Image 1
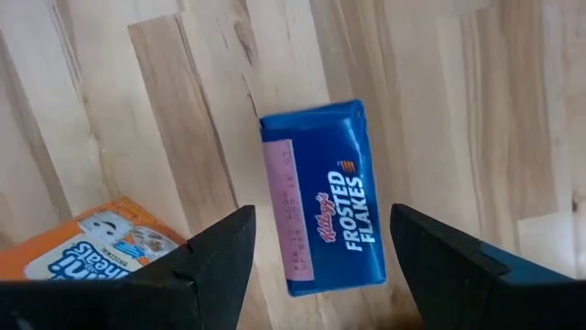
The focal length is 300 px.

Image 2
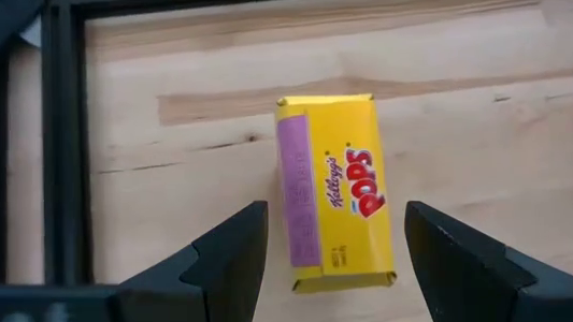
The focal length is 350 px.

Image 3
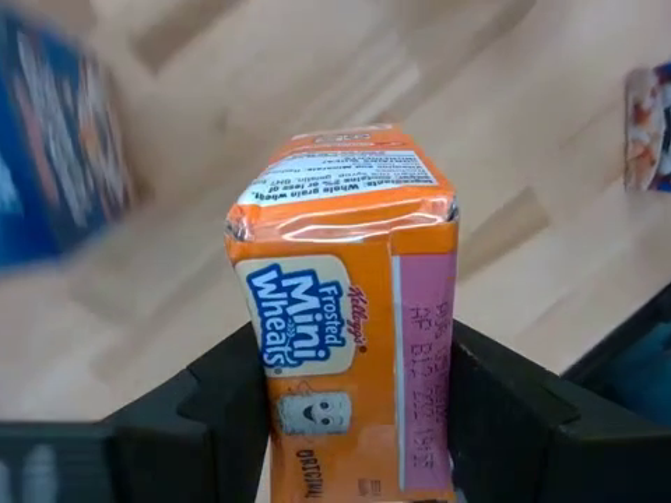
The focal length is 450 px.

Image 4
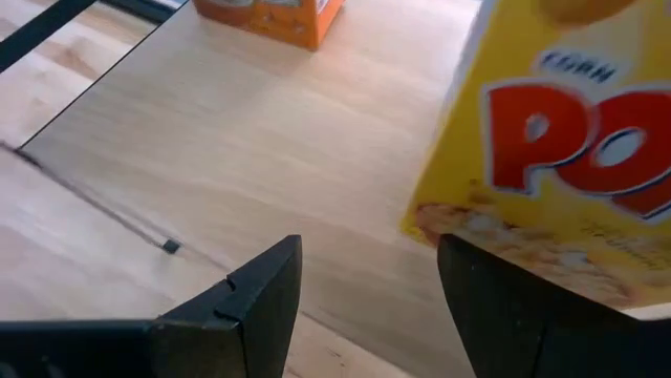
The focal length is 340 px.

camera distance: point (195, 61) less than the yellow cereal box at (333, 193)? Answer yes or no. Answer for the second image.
No

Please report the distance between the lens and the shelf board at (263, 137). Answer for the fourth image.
Estimated at 151 millimetres.

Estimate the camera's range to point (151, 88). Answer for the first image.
Looks like 223 millimetres.

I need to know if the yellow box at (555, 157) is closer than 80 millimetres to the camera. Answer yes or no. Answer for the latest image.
Yes

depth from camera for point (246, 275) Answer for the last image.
It's about 76 millimetres away.

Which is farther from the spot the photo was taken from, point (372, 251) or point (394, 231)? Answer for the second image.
The farther one is point (394, 231).

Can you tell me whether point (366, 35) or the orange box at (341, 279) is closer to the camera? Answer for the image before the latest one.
The closer one is the orange box at (341, 279).

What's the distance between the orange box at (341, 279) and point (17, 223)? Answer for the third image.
About 93 millimetres, straight-line.

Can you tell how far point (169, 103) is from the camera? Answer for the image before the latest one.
228 millimetres.

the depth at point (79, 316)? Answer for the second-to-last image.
That's 245 millimetres.

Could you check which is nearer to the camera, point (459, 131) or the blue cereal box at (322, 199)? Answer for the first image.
The blue cereal box at (322, 199), I think.

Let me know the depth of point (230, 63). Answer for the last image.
Roughly 170 millimetres.

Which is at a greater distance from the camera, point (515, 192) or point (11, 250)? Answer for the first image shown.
Point (515, 192) is farther.

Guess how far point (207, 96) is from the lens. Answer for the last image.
Roughly 160 millimetres.

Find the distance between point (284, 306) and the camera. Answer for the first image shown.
Roughly 256 millimetres from the viewpoint.

